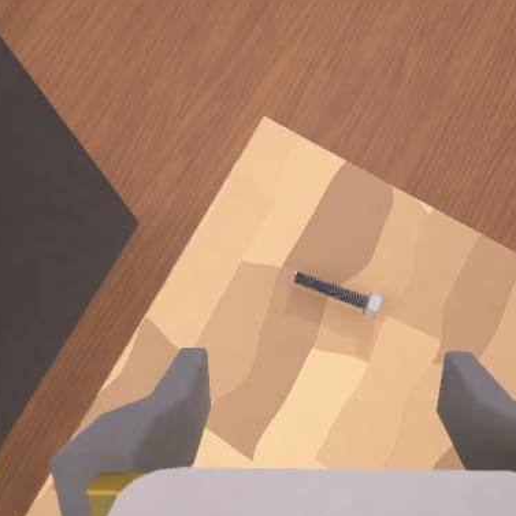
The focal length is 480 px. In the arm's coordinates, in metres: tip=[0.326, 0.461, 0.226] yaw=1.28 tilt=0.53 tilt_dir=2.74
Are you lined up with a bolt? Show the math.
Bolt: at (342, 294)
Going straight down, the gripper lands at: (287, 385)
Error right in the image: about 0.040 m
Error up in the image: about 0.068 m
Image right, in the arm's axes = (cos(yaw), sin(yaw)) = (cos(1.28), sin(1.28)) = (0.287, 0.958)
Image up, in the arm's axes = (-sin(yaw), cos(yaw)) = (-0.958, 0.287)
Move = error right * image right + error up * image up = 0.040 * (0.287, 0.958) + 0.068 * (-0.958, 0.287) = (-0.054, 0.058) m
Target = tip + move = (0.326, 0.461) + (-0.054, 0.058) = (0.272, 0.519) m
Distance to move = sqrt((-0.054)^2 + 0.058^2) = 0.079 m
Lined up (within 0.02 m)? 0.079 >= 0.02, so no
